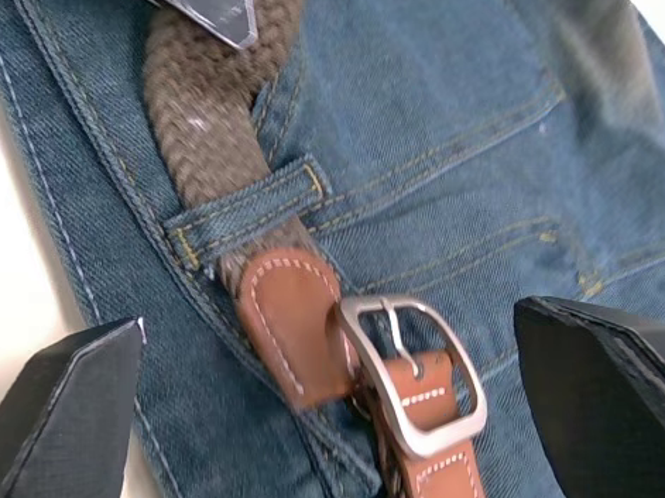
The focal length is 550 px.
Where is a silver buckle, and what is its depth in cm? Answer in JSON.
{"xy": [420, 443], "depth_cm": 12.7}
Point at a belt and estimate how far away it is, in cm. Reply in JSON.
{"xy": [304, 330], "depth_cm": 13.6}
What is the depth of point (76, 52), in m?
0.14
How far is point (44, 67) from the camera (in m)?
0.13
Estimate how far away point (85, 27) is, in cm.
13.7
